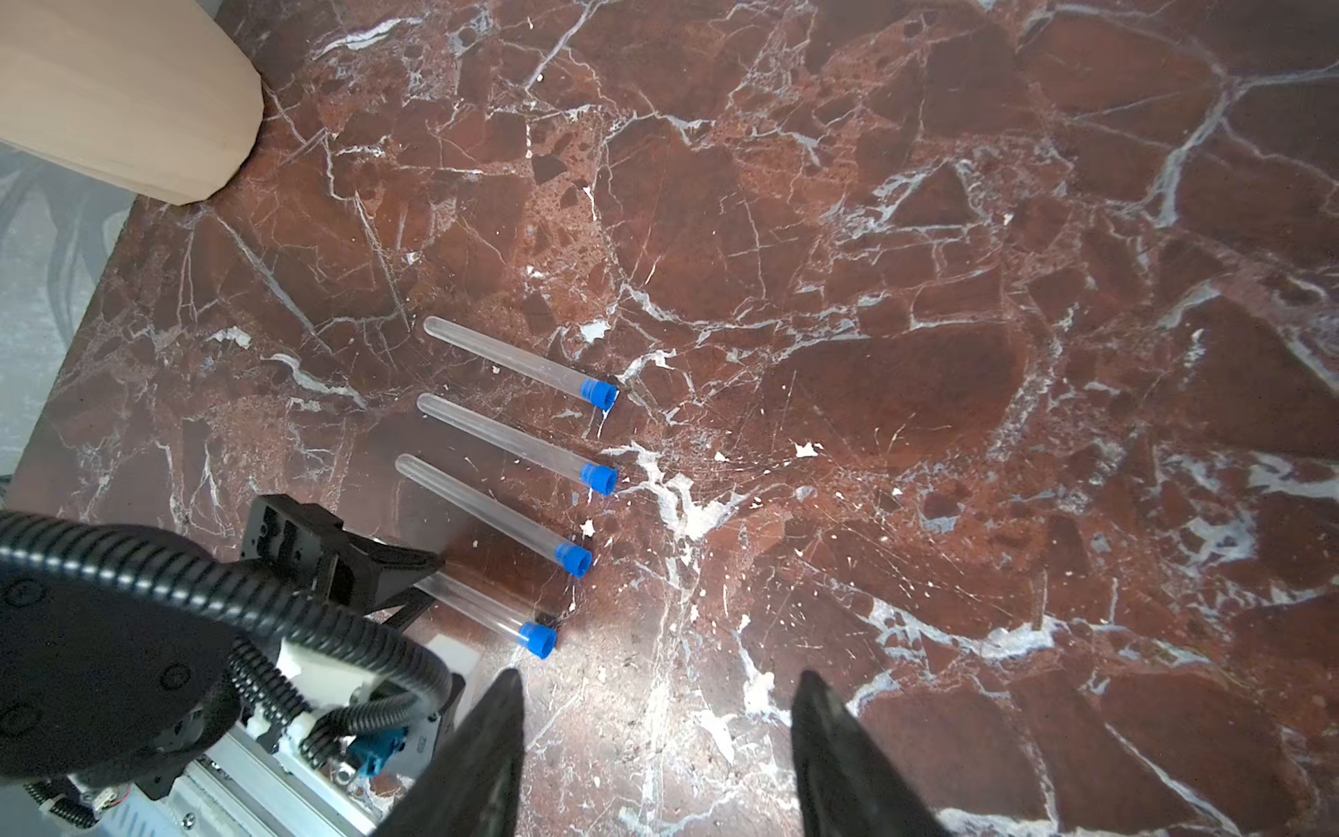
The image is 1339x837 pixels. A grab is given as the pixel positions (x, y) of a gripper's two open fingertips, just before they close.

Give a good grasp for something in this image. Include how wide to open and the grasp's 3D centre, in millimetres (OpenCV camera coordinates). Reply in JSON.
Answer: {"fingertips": [[531, 682], [548, 596]], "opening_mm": 50, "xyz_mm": [-72, 128, 299]}

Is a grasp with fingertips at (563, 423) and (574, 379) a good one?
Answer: No

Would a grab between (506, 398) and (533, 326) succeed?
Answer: Yes

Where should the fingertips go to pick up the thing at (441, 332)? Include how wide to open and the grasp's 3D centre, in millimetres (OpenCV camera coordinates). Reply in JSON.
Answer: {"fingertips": [[508, 385], [527, 335]], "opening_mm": 35, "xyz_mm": [-96, -40, 333]}

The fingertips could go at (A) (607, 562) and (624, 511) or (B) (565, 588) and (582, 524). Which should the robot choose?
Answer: B

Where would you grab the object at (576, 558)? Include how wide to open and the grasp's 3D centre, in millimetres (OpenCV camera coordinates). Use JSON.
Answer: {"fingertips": [[563, 587], [585, 525]], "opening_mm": 38, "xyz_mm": [-51, 79, 300]}

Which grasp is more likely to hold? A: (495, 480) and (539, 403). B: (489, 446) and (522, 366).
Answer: A

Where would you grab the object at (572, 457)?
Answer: [[506, 466], [524, 414]]

